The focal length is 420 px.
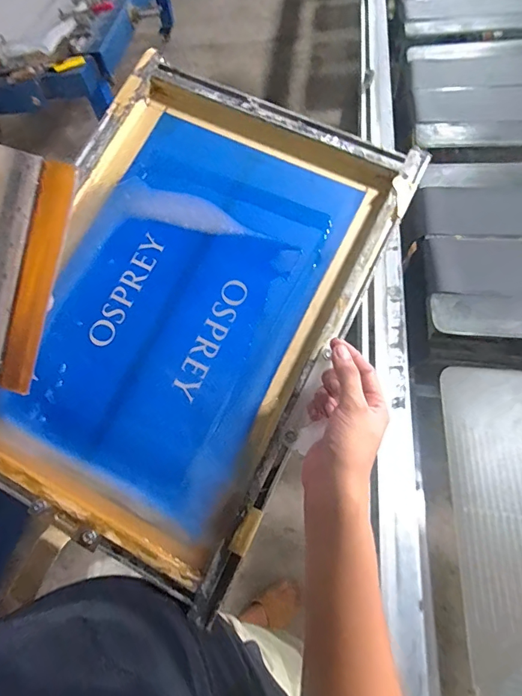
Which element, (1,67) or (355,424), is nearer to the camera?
(355,424)

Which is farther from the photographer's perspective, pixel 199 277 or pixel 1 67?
pixel 1 67

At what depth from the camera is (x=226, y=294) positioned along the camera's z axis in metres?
0.509

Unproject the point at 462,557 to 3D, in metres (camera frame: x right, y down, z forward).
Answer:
(0.271, 0.285, 0.615)

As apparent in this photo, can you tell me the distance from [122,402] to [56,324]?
126mm

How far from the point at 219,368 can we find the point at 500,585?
0.466 m

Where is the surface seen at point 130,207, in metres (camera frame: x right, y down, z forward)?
(-0.171, -0.183, 0.526)

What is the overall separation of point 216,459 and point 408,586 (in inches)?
12.90

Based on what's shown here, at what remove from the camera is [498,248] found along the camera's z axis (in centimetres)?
84.9

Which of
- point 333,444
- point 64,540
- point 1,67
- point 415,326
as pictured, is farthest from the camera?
point 1,67

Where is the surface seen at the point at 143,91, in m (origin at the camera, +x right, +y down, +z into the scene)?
(-0.159, -0.344, 0.535)

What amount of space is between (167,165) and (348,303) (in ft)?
0.977

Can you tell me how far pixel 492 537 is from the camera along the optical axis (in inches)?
24.20

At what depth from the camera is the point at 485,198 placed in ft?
3.009

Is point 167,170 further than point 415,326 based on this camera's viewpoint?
No

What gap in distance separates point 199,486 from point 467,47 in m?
1.341

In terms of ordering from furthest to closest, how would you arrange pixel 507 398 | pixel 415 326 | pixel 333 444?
pixel 415 326 → pixel 507 398 → pixel 333 444

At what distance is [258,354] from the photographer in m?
0.497

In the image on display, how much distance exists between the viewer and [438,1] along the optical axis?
1.286 meters

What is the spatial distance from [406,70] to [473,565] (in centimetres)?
116.2

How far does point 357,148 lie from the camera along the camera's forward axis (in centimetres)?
51.8

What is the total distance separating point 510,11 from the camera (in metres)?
1.208

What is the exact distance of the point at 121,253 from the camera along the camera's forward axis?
1.698 ft
